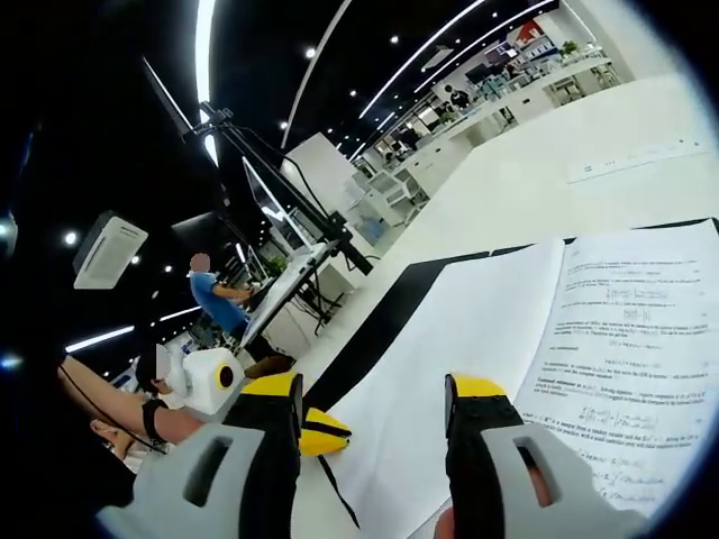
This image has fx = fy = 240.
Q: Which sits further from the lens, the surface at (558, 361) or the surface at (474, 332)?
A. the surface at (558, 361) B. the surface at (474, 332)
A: B
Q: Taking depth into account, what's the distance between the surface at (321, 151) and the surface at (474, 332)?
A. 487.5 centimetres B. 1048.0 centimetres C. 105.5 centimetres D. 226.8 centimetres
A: A
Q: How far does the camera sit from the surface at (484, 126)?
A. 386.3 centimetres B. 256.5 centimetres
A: B
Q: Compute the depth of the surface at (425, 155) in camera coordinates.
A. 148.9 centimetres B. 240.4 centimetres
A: B
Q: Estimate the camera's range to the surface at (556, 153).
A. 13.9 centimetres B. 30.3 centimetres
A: B
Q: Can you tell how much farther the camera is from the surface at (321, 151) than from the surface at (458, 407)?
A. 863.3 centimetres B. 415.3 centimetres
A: B
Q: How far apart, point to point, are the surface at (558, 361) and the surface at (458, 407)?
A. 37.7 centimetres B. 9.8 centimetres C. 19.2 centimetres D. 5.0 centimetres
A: B
